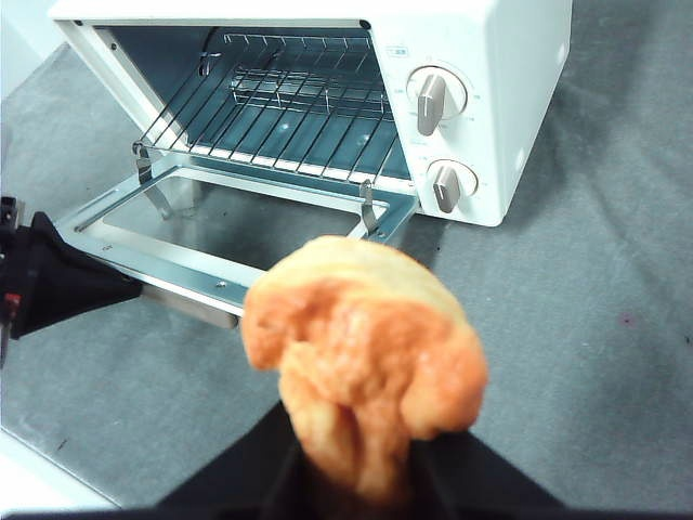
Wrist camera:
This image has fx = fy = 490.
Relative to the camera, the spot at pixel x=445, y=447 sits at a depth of 3.2 in.
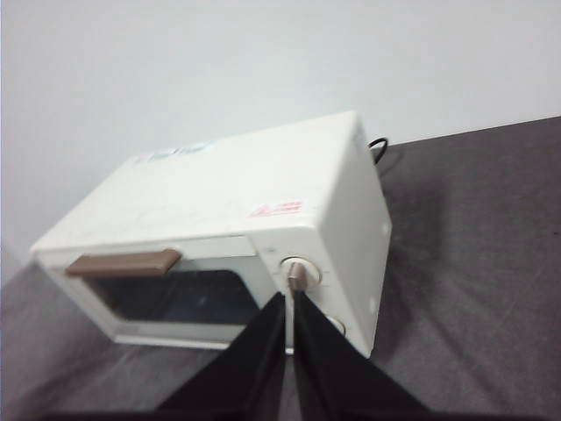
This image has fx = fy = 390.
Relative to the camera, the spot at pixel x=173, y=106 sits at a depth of 32.7 in.
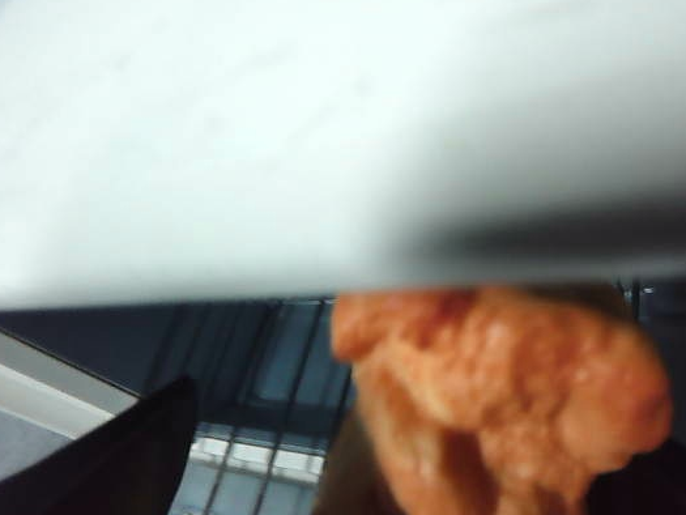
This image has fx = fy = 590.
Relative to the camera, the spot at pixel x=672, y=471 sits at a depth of 3.2 in.
